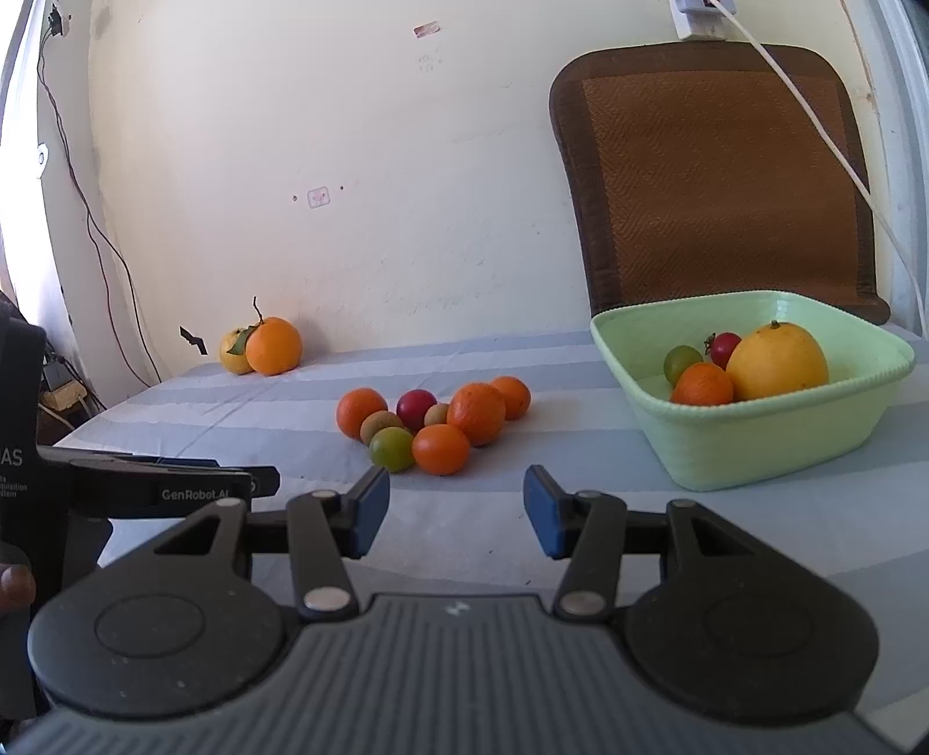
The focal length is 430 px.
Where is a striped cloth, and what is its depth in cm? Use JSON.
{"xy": [811, 520], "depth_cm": 12.9}
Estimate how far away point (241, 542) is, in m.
0.071
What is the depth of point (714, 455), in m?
0.153
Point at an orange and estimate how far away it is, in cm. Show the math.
Pixel: (440, 446)
Opposite edges: (412, 449), (470, 449)
Apparent span = 470 − 412 = 58 px
Physical span ≈ 3.1 cm
Depth = focal length × physical span / apparent span = 430 × 3.1 / 58 = 23.0 cm
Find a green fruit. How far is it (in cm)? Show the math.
Pixel: (392, 446)
Opposite edges: (390, 427), (392, 472)
Apparent span = √((392 − 390)² + (472 − 427)²) = 45 px
Physical span ≈ 2.7 cm
Depth = focal length × physical span / apparent span = 430 × 2.7 / 45 = 25.8 cm
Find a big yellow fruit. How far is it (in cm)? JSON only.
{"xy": [778, 360], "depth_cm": 16.8}
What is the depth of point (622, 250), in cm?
42.1
